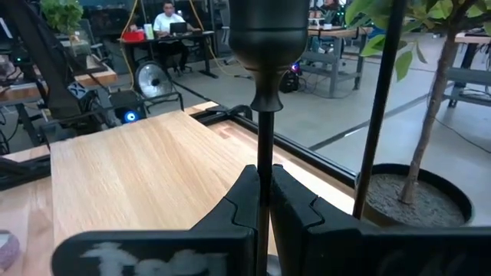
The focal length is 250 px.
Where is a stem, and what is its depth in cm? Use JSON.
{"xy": [449, 50], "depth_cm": 23.5}
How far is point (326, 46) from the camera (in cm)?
353.2
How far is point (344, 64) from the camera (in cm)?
379.5
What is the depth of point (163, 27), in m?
3.996
